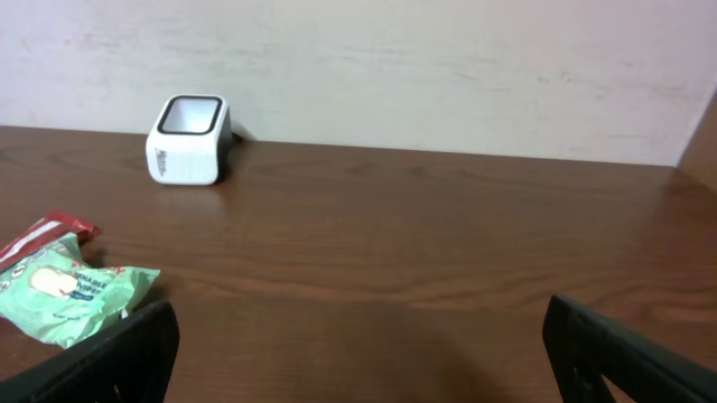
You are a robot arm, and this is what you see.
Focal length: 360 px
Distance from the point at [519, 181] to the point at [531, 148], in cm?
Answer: Estimated: 11.5 centimetres.
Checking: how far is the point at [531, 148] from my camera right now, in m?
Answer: It's about 0.611 metres away.
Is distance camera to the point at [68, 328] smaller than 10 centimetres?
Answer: no
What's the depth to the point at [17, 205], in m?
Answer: Close to 0.413 metres.
